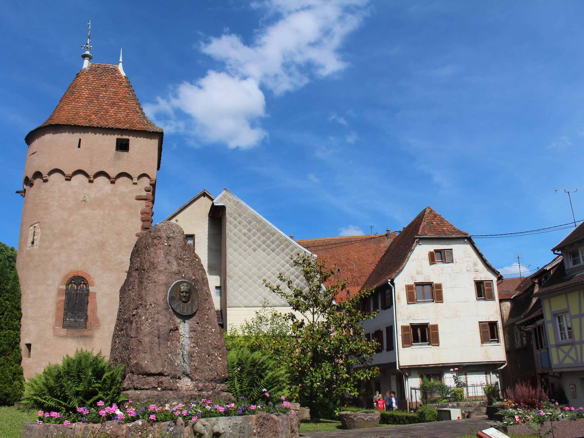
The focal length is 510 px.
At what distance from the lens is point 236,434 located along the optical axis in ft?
27.0

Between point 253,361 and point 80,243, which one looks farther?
point 80,243

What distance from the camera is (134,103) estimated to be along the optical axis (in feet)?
81.7

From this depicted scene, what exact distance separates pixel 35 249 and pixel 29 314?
2.76 meters

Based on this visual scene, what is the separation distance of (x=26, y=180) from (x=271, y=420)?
19.0 m

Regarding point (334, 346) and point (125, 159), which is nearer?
point (334, 346)

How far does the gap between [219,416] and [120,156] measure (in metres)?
17.2

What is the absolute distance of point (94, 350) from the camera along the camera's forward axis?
2043 centimetres

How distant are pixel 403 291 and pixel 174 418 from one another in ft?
73.4

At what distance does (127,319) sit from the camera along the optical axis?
31.2 feet

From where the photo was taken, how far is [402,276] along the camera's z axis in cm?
2909

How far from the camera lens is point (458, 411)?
858 inches

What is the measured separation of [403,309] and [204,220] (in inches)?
483

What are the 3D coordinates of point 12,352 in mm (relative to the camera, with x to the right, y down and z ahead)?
(-10778, 5152, 19304)

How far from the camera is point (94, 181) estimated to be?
2244 centimetres

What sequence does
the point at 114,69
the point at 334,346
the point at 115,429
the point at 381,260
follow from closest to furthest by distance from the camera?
1. the point at 115,429
2. the point at 334,346
3. the point at 114,69
4. the point at 381,260

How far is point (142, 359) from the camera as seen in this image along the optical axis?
8953 mm

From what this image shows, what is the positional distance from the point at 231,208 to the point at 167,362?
1889cm

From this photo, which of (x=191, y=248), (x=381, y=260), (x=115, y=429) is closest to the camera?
(x=115, y=429)

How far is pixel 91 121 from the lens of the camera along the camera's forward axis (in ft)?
76.0

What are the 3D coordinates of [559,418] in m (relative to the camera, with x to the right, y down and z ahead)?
(5.91, 4.42, 11.34)

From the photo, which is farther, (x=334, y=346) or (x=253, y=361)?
(x=334, y=346)

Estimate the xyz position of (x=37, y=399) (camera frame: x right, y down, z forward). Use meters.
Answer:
(-4.15, 2.94, 8.19)
